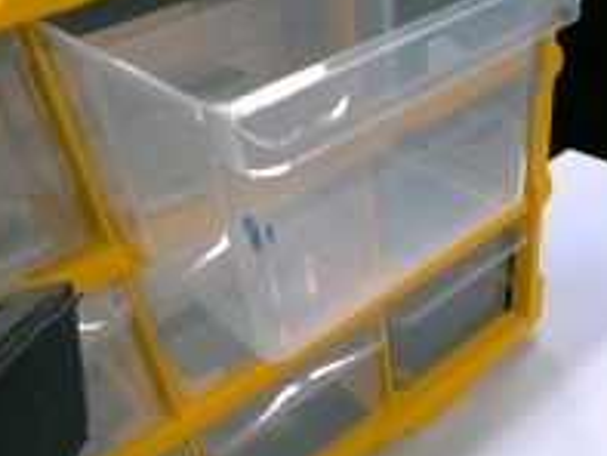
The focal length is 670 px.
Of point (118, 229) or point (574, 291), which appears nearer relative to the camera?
point (118, 229)

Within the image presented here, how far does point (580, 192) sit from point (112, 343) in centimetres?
47.7

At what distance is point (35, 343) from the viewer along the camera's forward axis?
0.079m

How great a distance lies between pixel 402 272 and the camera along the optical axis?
0.205m

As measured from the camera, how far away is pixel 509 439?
397 mm

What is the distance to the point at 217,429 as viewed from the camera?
1.004 feet

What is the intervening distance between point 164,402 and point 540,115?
25.1cm

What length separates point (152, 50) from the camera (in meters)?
0.197

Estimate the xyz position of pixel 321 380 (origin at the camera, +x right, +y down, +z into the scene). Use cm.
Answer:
(1.0, 7.7, 33.5)

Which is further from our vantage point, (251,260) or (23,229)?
(23,229)

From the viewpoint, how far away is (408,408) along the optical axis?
0.399 meters

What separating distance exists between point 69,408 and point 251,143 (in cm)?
6.6

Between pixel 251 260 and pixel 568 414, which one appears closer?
pixel 251 260

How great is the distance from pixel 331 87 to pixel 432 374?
0.308m

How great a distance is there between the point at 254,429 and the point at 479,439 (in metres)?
0.161

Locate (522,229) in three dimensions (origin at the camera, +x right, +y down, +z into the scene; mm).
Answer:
(134, 1, 408)

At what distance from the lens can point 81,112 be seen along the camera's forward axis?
0.208 metres

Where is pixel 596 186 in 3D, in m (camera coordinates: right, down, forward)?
(0.266, -0.037, 0.604)

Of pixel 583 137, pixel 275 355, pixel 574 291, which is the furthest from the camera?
pixel 583 137

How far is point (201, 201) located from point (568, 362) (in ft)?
1.162

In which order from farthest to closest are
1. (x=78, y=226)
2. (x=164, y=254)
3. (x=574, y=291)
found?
(x=574, y=291) > (x=78, y=226) > (x=164, y=254)

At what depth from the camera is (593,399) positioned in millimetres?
414

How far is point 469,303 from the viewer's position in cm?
42.4
